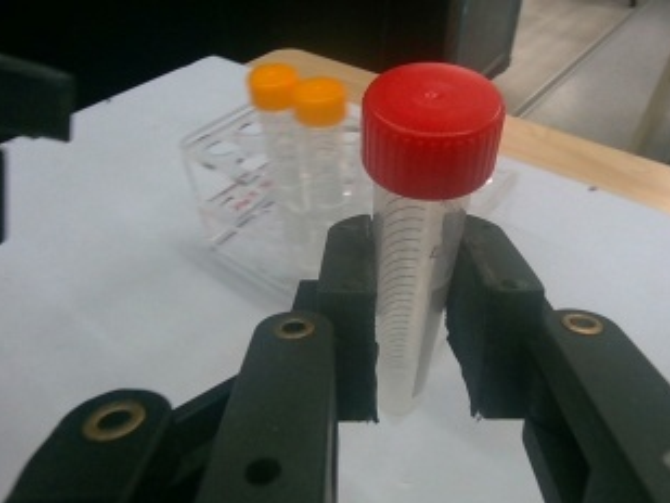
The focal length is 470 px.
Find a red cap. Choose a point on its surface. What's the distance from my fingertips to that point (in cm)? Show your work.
Where the fingertips would meet: at (414, 287), depth ≈ 11.2 cm
Red cap: at (432, 107), depth ≈ 6.2 cm
Ahead = object depth - fingertip depth = 6.2 - 11.2 = -5.0 cm
Right of the fingertips ≈ -0.2 cm
Down from the fingertips ≈ -2.6 cm
Distance = sqrt(ahead^2 + right^2 + down^2) = sqrt((-5.0)^2 + (-0.2)^2 + (-2.6)^2) = 5.6 cm
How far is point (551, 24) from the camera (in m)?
2.531
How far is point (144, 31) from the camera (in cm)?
89.2
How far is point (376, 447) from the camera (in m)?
0.206
